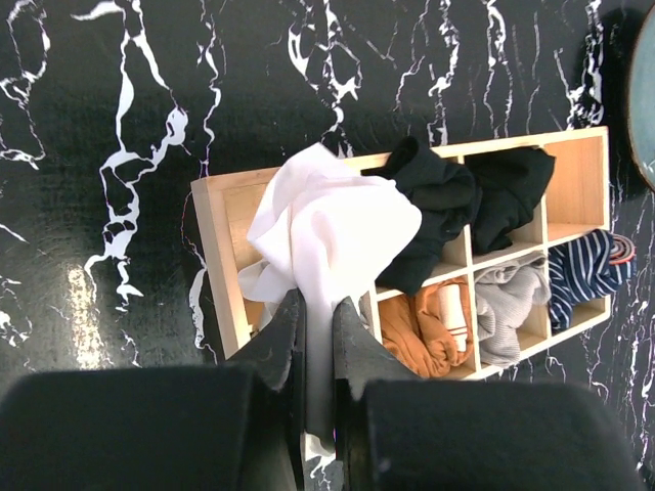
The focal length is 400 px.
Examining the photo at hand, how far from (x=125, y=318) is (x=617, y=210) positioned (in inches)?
18.37

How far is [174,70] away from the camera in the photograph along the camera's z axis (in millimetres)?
217

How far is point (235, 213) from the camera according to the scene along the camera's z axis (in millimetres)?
236

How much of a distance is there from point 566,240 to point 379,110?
6.76 inches

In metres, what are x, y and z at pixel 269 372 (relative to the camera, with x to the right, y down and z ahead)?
(-0.011, 0.023, 0.074)

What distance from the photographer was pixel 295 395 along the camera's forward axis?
0.261 feet

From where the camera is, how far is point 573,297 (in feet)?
1.02

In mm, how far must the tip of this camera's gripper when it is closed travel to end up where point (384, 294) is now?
87

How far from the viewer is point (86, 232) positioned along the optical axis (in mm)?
207

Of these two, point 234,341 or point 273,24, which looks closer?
point 234,341

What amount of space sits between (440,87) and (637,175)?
282 mm

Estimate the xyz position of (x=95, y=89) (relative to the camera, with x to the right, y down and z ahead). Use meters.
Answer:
(-0.120, -0.082, 0.202)

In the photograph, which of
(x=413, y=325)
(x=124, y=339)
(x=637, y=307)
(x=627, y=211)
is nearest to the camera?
(x=124, y=339)

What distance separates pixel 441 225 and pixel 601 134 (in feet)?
0.56

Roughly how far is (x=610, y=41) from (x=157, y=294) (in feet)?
1.51

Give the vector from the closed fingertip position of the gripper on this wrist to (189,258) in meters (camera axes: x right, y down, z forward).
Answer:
(-0.079, -0.014, 0.082)

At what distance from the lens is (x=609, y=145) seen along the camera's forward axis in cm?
39.8

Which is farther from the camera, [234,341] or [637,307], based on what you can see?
[637,307]

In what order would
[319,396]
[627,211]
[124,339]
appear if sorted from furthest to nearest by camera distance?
[627,211] → [124,339] → [319,396]

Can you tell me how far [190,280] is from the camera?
0.23 metres

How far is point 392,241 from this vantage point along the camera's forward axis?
13.6 centimetres

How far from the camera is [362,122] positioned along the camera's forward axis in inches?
10.70

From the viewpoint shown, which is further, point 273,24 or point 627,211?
point 627,211

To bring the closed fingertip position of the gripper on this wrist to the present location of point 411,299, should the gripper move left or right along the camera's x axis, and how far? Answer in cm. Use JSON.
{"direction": "right", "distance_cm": 5.5}

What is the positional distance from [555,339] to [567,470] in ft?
1.06

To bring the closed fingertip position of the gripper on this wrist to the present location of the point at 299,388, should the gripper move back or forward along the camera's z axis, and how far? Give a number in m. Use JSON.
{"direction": "back", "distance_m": 0.062}

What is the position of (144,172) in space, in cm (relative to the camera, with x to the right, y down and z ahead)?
(-10.0, -4.2, 21.6)
